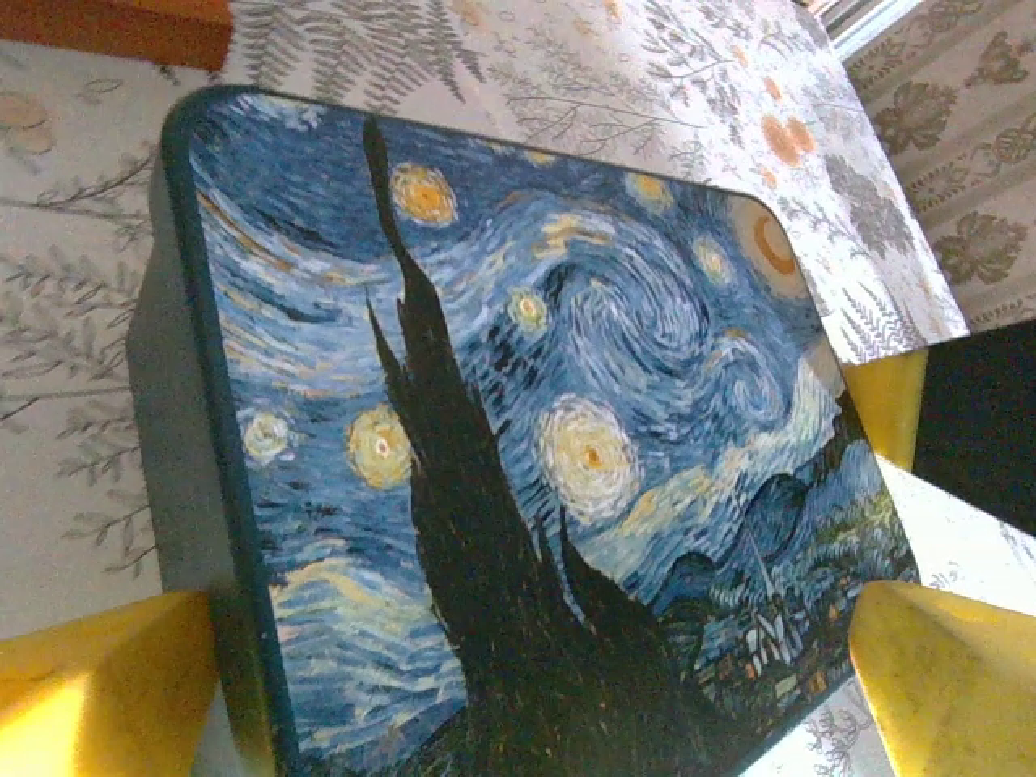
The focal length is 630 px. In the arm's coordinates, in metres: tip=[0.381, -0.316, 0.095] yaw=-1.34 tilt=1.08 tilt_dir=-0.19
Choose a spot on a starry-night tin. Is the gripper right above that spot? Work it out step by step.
Starry-night tin: pixel (486, 405)
Where the gripper would land: (527, 621)
Offset right in the picture ≈ -0.010 m
Offset up in the picture ≈ 0.033 m
Picture right, in the arm's axes = (cos(yaw), sin(yaw)) = (cos(-1.34), sin(-1.34)) = (0.229, -0.973)
Picture up, in the arm's axes = (-sin(yaw), cos(yaw)) = (0.973, 0.229)
Move = offset right × picture right + offset up × picture up = -0.010 × (0.229, -0.973) + 0.033 × (0.973, 0.229) = (0.030, 0.017) m
Target = tip + move = (0.381, -0.316) + (0.030, 0.017) = (0.411, -0.299) m
Distance to move = √(0.030² + 0.017²) = 0.034 m
Lined up (within 0.02 m)? 0.034 ≥ 0.02, so no
